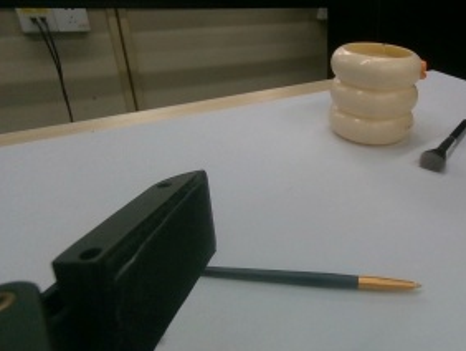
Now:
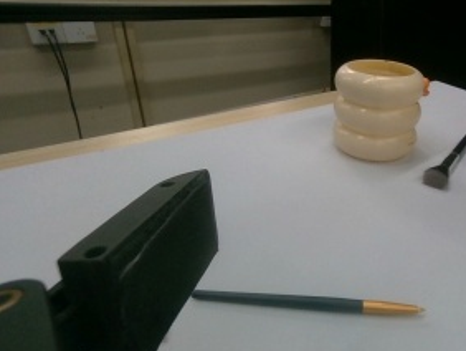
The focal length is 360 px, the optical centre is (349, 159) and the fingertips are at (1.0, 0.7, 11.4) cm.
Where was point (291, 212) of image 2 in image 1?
[287, 193]
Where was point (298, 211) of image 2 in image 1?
[294, 192]
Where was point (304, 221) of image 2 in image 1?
[300, 201]
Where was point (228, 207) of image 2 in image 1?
[225, 190]
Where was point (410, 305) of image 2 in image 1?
[406, 281]
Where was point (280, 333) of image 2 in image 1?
[275, 308]
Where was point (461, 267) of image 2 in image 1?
[458, 247]
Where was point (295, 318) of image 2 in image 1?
[290, 293]
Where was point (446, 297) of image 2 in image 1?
[443, 274]
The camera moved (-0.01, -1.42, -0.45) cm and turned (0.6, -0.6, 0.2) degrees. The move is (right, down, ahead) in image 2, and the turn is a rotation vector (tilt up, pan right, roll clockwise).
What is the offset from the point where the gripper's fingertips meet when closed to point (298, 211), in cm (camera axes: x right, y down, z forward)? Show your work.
Same point in image 1: (294, 192)
Lens distortion: small
Without the rotation = (294, 192) rotated by (-0.6, 0.6, -0.2) degrees = (298, 196)
Shift in y = 196 - 211 = -15 px
Pixels from centre = 196 - 159 = 37 px
Depth = (focal length * move down - pixels from centre * move ahead) / shift = (360 * (-1.42) - 37 * (-0.45)) / (-15) = (-511.2 - (-16.65)) / (-15) = -494.55 / (-15) = 33.0 cm
Right of the camera = (x - centre x) * depth / focal length = (298 - 349) * 33.0 / 360 = -4.7 cm
Down from the camera = (y - centre y) * depth / focal length = (211 - 159) * 33.0 / 360 = 4.8 cm
Offset = (right, down, depth) - fingertips = (-4.7, 4.8, 33.0) - (1.0, 0.7, 11.4) = (-5.7, 4.1, 21.6) cm
Between the fingers? no
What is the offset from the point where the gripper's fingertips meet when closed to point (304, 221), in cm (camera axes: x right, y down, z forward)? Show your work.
Same point in image 1: (300, 201)
Lens distortion: small
Without the rotation = (300, 201) rotated by (-0.6, 0.6, -0.2) degrees = (304, 205)
Shift in y = 205 - 221 = -16 px
Pixels from centre = 205 - 159 = 46 px
Depth = (focal length * move down - pixels from centre * move ahead) / shift = (360 * (-1.42) - 46 * (-0.45)) / (-16) = (-511.2 - (-20.7)) / (-16) = -490.5 / (-16) = 30.7 cm
Right of the camera = (x - centre x) * depth / focal length = (304 - 349) * 30.7 / 360 = -3.8 cm
Down from the camera = (y - centre y) * depth / focal length = (221 - 159) * 30.7 / 360 = 5.3 cm
Offset = (right, down, depth) - fingertips = (-3.8, 5.3, 30.7) - (1.0, 0.7, 11.4) = (-4.8, 4.6, 19.3) cm
Between the fingers? no
